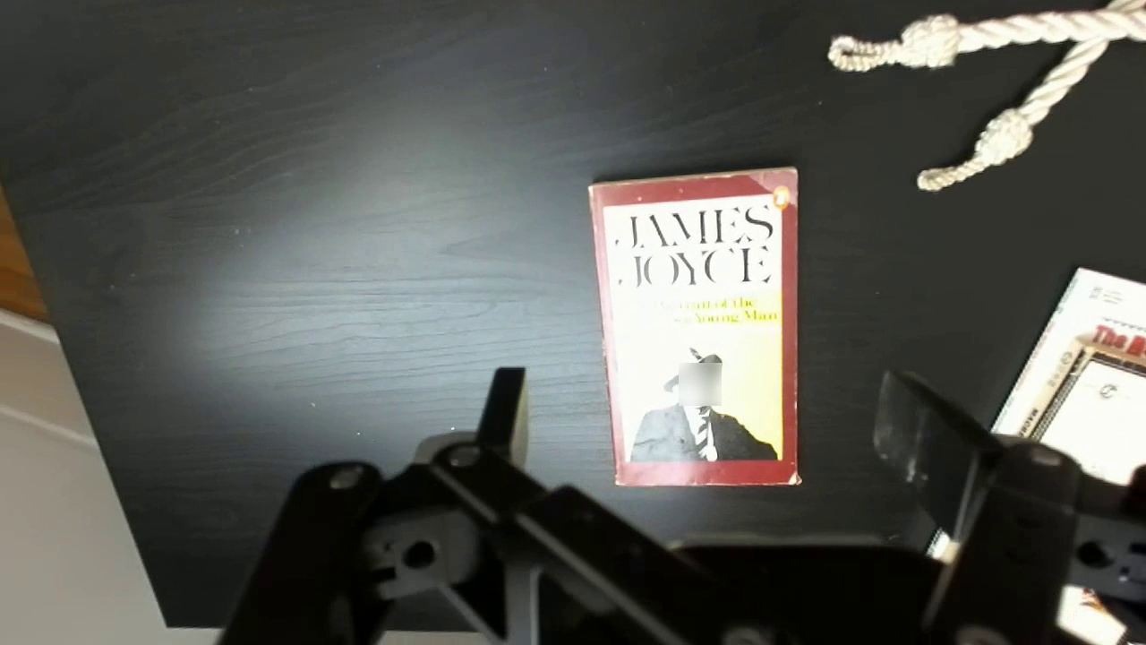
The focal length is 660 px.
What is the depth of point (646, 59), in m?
0.33
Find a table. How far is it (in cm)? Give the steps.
Pixel: (313, 269)
Edge pixels: (52, 313), (1047, 313)
Size in the image = 1047 − 52 = 995 px
Real size ≈ 59.5 cm
Distance from the camera = focal length × real size ÷ size in the image = 660 × 59.5 ÷ 995 = 39.5 cm
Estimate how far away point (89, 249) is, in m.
0.41
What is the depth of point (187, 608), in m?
0.51
